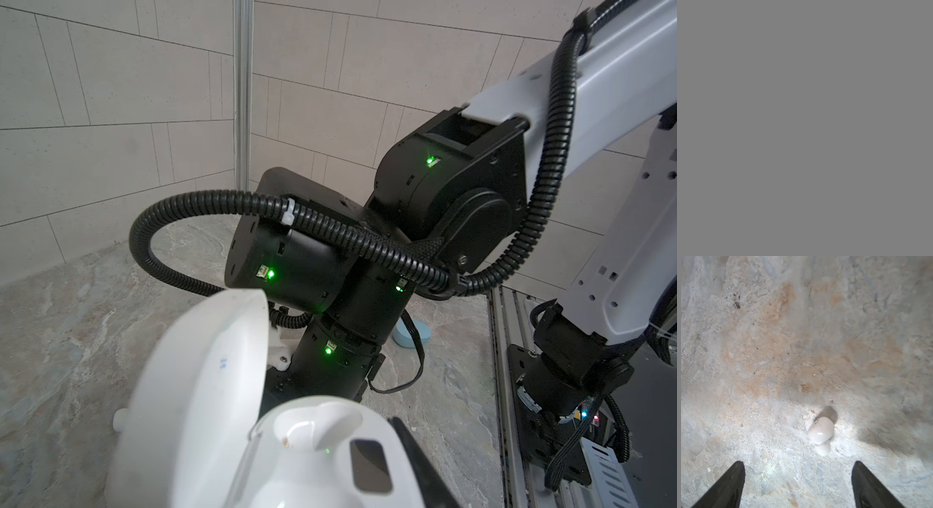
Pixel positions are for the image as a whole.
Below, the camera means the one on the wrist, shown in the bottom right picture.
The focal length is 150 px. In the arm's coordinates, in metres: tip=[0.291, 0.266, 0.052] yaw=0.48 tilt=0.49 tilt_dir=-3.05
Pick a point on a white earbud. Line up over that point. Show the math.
White earbud: at (820, 432)
Going straight down, the gripper lands at: (810, 441)
Gap right in the picture ~ 0.007 m
Gap up in the picture ~ 0.010 m
Picture right, in the arm's axes = (cos(yaw), sin(yaw)) = (cos(0.48), sin(0.48)) = (0.887, 0.462)
Picture up, in the arm's axes = (-sin(yaw), cos(yaw)) = (-0.462, 0.887)
Move = gap right * picture right + gap up * picture up = 0.007 * (0.887, 0.462) + 0.010 * (-0.462, 0.887) = (0.002, 0.012) m
New position = tip + move = (0.291, 0.266) + (0.002, 0.012) = (0.293, 0.278) m
Distance to move = sqrt(0.002**2 + 0.012**2) = 0.012 m
Lined up before the move (within 0.02 m)? 0.012 < 0.02, so yes
